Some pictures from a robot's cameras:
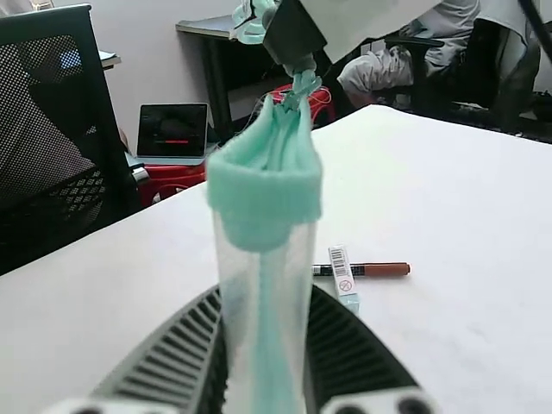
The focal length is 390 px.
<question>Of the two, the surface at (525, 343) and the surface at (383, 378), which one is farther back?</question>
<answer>The surface at (525, 343) is the more distant one.</answer>
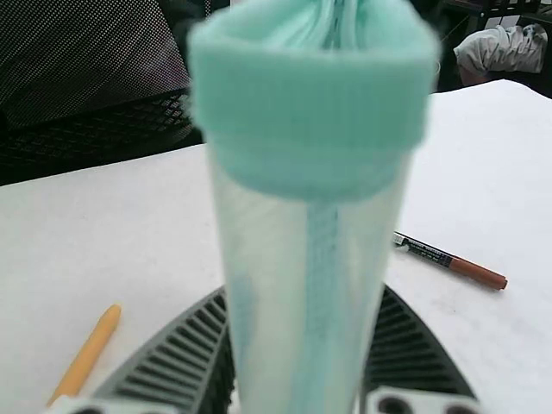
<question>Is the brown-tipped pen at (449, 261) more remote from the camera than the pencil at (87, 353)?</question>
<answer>yes</answer>
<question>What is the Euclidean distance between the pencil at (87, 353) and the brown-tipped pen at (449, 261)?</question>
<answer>It comes to 27.4 cm.</answer>
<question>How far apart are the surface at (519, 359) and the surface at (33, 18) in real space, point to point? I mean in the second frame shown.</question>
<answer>Best guess: 69.7 cm.</answer>
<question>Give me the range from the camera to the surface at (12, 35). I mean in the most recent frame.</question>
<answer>I'd say 56.1 cm.</answer>
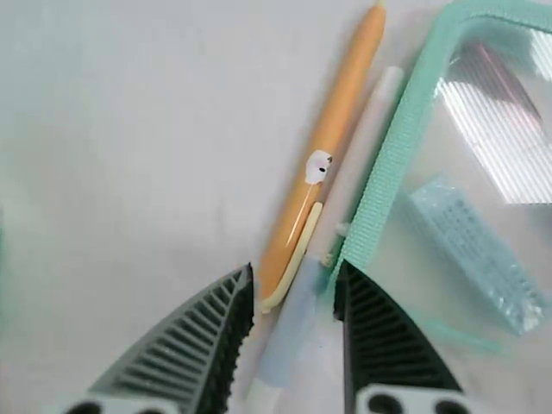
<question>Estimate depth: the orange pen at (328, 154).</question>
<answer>I'd say 16.0 cm.</answer>
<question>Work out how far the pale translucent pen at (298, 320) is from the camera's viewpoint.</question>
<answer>Somewhere near 15.2 cm.</answer>
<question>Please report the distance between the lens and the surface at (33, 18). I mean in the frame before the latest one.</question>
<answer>The camera is 55.6 cm from the surface at (33, 18).</answer>
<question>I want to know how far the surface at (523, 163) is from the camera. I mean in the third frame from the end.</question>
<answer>It's roughly 49.8 cm from the lens.</answer>
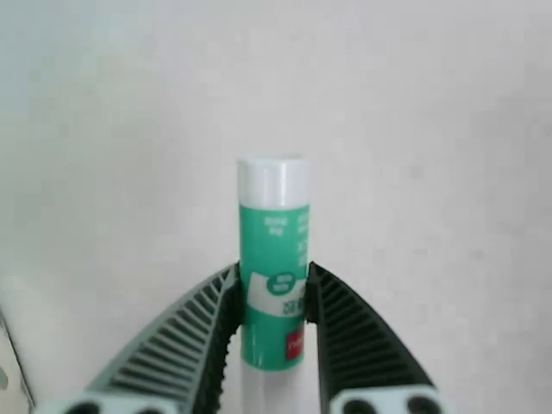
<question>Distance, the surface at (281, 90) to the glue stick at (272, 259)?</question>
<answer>About 15.6 cm, straight-line.</answer>
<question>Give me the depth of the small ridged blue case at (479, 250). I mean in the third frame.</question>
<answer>Maybe 15.2 cm.</answer>
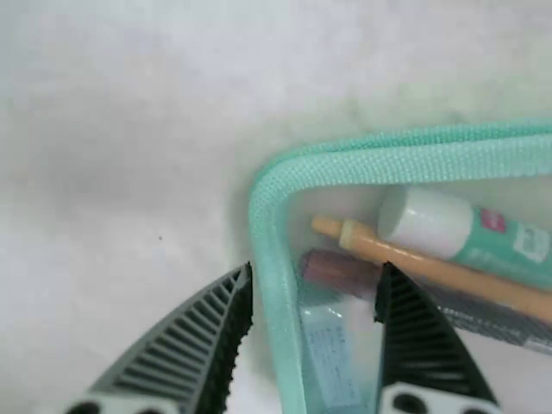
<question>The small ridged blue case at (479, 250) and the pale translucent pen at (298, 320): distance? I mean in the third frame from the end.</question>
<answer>About 7.5 cm, straight-line.</answer>
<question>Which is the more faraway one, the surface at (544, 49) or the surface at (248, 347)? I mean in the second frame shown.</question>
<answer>The surface at (544, 49).</answer>
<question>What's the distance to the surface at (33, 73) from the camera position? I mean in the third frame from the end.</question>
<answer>The depth is 19.2 cm.</answer>
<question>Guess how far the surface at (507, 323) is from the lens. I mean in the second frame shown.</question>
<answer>Its depth is about 28.0 cm.</answer>
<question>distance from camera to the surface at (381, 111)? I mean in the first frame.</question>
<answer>That's 68.3 cm.</answer>
